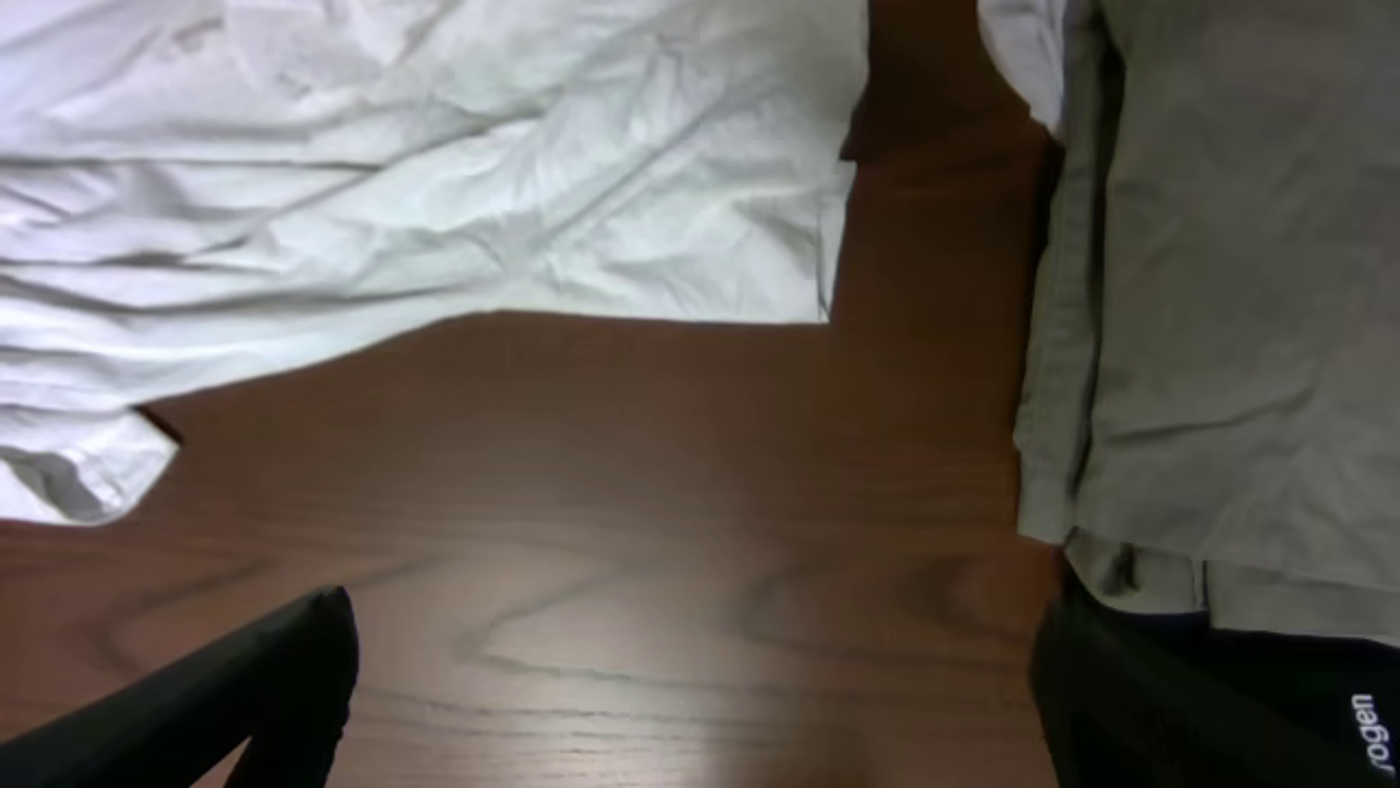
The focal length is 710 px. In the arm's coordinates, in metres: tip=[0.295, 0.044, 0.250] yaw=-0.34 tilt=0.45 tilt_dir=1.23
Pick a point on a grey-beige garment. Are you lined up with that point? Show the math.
Grey-beige garment: at (1208, 423)
Where the gripper would land: (695, 471)
Offset right in the picture ≈ 0.219 m
Offset up in the picture ≈ 0.026 m
Picture right, in the arm's axes = (cos(yaw), sin(yaw)) = (cos(-0.34), sin(-0.34)) = (0.943, -0.333)
Picture up, in the arm's axes = (-sin(yaw), cos(yaw)) = (0.333, 0.943)
Move = offset right × picture right + offset up × picture up = 0.219 × (0.943, -0.333) + 0.026 × (0.333, 0.943) = (0.215, -0.048) m
Target = tip + move = (0.295, 0.044) + (0.215, -0.048) = (0.510, -0.004) m
Length of the move = √(0.215² + (-0.048)²) = 0.220 m
Lined up (within 0.02 m)? 0.220 ≥ 0.02, so no
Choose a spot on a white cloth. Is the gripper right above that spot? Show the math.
White cloth: at (313, 174)
Where the gripper would land: (695, 471)
Offset right in the picture ≈ -0.192 m
Offset up in the picture ≈ 0.148 m
Picture right, in the arm's axes = (cos(yaw), sin(yaw)) = (cos(-0.34), sin(-0.34)) = (0.943, -0.333)
Picture up, in the arm's axes = (-sin(yaw), cos(yaw)) = (0.333, 0.943)
Move = offset right × picture right + offset up × picture up = -0.192 × (0.943, -0.333) + 0.148 × (0.333, 0.943) = (-0.132, 0.204) m
Target = tip + move = (0.295, 0.044) + (-0.132, 0.204) = (0.163, 0.248) m
Length of the move = √((-0.132)² + 0.204²) = 0.243 m
Lined up (within 0.02 m)? 0.243 ≥ 0.02, so no
